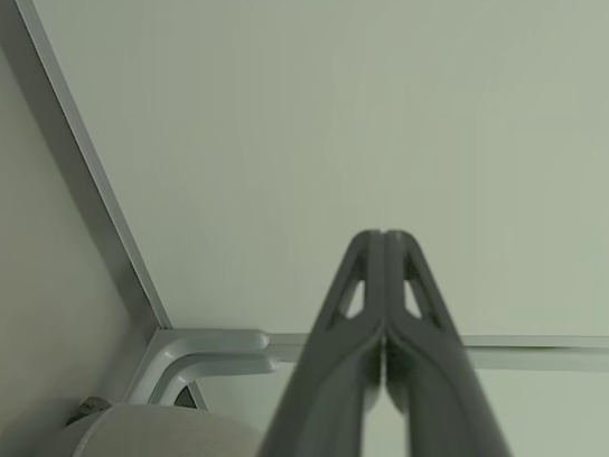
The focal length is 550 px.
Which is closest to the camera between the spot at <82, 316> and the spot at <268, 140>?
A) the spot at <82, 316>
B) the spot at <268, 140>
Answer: B) the spot at <268, 140>
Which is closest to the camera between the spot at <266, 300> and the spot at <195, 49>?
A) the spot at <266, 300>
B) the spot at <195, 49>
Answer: B) the spot at <195, 49>
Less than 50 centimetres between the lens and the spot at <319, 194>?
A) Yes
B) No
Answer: B) No
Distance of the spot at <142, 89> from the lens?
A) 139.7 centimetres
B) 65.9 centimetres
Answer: B) 65.9 centimetres
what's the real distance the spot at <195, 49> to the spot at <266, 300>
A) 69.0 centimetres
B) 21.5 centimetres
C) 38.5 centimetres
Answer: C) 38.5 centimetres
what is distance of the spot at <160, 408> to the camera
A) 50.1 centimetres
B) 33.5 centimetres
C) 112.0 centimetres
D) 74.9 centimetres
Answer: D) 74.9 centimetres
